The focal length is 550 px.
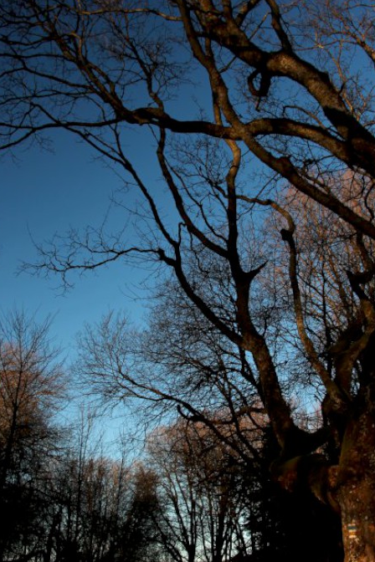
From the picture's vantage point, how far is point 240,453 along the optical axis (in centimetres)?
1427

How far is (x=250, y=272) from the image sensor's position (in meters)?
7.67

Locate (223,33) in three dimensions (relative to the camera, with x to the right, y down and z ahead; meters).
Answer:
(0.47, -3.22, 7.24)

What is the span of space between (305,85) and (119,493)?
41.6 metres

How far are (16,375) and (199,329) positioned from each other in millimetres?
10247

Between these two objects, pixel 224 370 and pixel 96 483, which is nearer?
pixel 224 370

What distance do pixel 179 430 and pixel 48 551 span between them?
20.7m

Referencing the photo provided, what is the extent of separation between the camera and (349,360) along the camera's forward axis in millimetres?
6342

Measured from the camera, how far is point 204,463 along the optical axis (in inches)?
591

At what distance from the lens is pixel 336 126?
6.17 m

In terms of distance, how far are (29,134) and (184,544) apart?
35.8 meters

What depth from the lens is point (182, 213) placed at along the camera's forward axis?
8277 millimetres

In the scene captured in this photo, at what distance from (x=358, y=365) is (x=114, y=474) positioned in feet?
122

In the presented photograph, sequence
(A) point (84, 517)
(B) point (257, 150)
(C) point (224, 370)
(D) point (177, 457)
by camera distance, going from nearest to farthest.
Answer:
(B) point (257, 150) < (C) point (224, 370) < (D) point (177, 457) < (A) point (84, 517)

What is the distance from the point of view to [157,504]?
38.3 m

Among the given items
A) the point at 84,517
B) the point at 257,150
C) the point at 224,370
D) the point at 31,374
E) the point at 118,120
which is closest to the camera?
the point at 257,150

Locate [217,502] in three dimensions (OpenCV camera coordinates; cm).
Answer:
(96, 717, 1742)

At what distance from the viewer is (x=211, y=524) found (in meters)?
35.2

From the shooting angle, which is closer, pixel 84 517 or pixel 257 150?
pixel 257 150

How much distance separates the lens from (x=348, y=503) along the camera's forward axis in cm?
541

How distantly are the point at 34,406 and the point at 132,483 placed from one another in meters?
24.5

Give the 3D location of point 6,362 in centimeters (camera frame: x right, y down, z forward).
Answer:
(-707, 321, 2179)

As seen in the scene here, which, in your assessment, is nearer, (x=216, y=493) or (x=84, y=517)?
(x=216, y=493)
